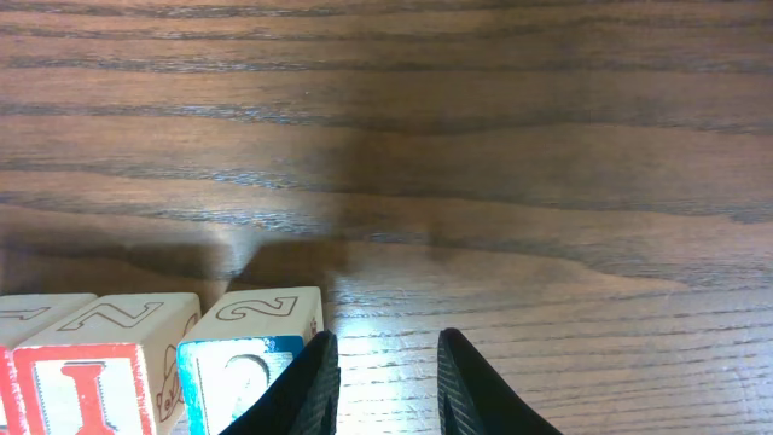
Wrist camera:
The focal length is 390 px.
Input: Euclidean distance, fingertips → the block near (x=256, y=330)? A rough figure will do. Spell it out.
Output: Thirty-one millimetres.
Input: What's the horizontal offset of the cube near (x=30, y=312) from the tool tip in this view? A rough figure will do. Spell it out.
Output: Left by ninety-five millimetres.
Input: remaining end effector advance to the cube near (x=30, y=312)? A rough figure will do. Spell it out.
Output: Twelve millimetres.
